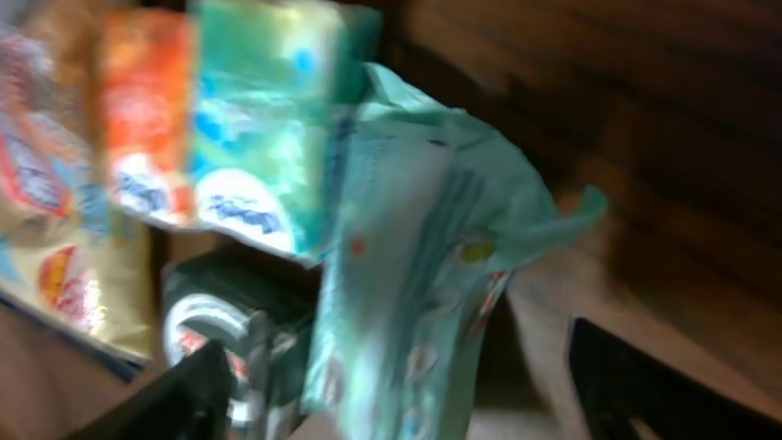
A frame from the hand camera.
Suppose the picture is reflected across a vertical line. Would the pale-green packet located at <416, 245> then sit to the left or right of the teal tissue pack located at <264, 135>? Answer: left
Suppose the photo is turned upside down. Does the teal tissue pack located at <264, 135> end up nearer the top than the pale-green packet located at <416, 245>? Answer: no
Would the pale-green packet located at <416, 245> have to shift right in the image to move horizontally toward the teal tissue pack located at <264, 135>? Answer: no
